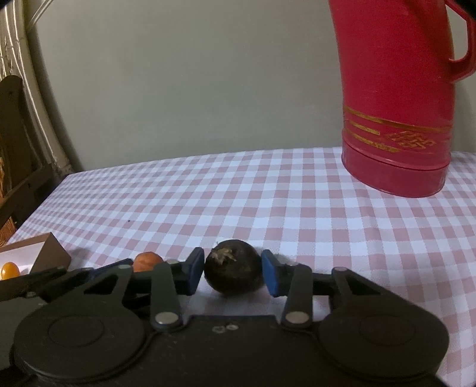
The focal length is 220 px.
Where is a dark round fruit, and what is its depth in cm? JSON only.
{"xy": [232, 270], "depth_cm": 12.6}
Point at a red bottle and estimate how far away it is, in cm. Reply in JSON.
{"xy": [400, 71], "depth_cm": 12.3}
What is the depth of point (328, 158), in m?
0.274
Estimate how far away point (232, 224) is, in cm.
21.4
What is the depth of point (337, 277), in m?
0.080
